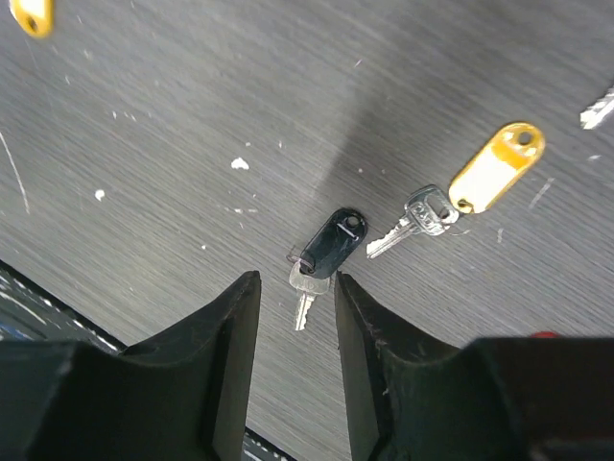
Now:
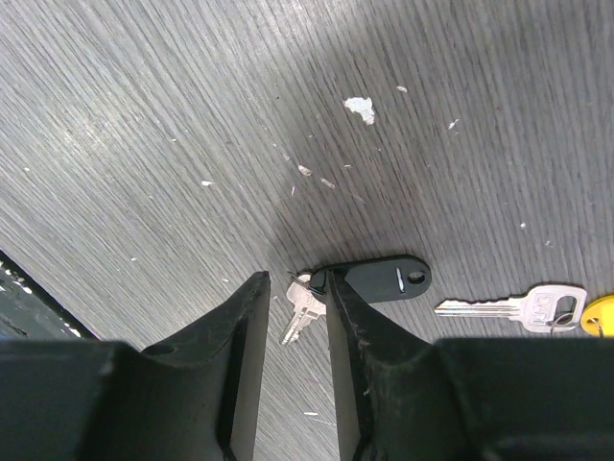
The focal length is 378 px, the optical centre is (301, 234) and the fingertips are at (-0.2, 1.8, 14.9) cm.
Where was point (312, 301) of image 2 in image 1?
[307, 283]
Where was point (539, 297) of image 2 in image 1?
[415, 208]
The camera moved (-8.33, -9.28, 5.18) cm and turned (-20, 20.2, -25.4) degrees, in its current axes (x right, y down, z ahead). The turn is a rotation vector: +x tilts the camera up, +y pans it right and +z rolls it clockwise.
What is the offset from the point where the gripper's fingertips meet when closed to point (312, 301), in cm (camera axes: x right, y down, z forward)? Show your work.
Same point in image 1: (307, 283)
Lens distortion: small
Corrected for the turn = (307, 283) rotated by (20, -20.2, 25.4) degrees = (178, 117)
Shift in y = 117 - 301 = -184 px
Pixels from centre = 117 - 234 = -117 px
Depth = (focal length * move down - pixels from centre * move ahead) / shift = (378 * (-9.28) - (-117) * 5.18) / (-184) = (-3507.84 - (-606.06)) / (-184) = -2901.78 / (-184) = 15.8 cm
Right of the camera = (x - centre x) * depth / focal length = (312 - 301) * 15.8 / 378 = 0.5 cm
Down from the camera = (y - centre y) * depth / focal length = (301 - 234) * 15.8 / 378 = 2.8 cm
From the fingertips = (right, down, depth) - fingertips = (0.5, 2.8, 15.8) - (-0.2, 1.8, 14.9) = (0.7, 1.0, 0.9) cm
Between the fingers? maybe
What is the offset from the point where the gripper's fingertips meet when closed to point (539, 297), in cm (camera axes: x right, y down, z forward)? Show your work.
Same point in image 1: (415, 208)
Lens distortion: small
Corrected for the turn = (415, 208) rotated by (20, -20.2, 25.4) degrees = (314, 99)
Shift in x = 314 - 539 = -225 px
Pixels from centre = 314 - 301 = 13 px
Depth = (focal length * move right - pixels from centre * move ahead) / shift = (378 * (-8.33) - 13 * 5.18) / (-225) = (-3148.74 - 67.34) / (-225) = -3216.08 / (-225) = 14.3 cm
Right of the camera = (x - centre x) * depth / focal length = (539 - 301) * 14.3 / 378 = 9.0 cm
Down from the camera = (y - centre y) * depth / focal length = (297 - 234) * 14.3 / 378 = 2.4 cm
From the fingertips = (right, down, depth) - fingertips = (9.0, 2.4, 14.3) - (-0.2, 1.8, 14.9) = (9.2, 0.6, -0.6) cm
Between the fingers? no
